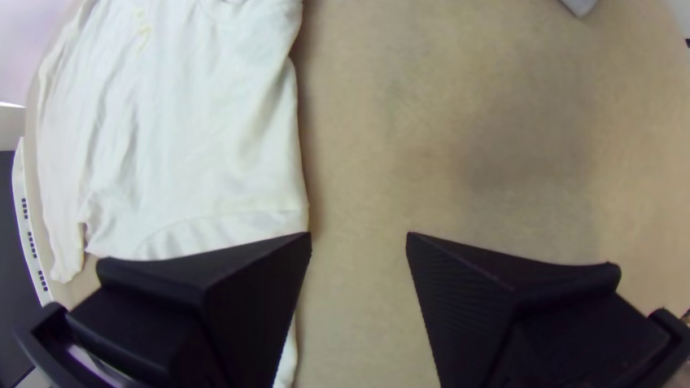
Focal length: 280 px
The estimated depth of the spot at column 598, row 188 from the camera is 12.2 centimeters.
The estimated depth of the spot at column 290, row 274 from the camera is 9.1 centimeters.
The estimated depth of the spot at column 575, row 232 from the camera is 13.0 centimeters.
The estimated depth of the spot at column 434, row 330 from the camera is 8.2 centimeters.
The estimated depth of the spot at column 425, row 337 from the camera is 16.1 centimeters.
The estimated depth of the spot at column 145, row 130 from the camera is 19.1 centimeters.
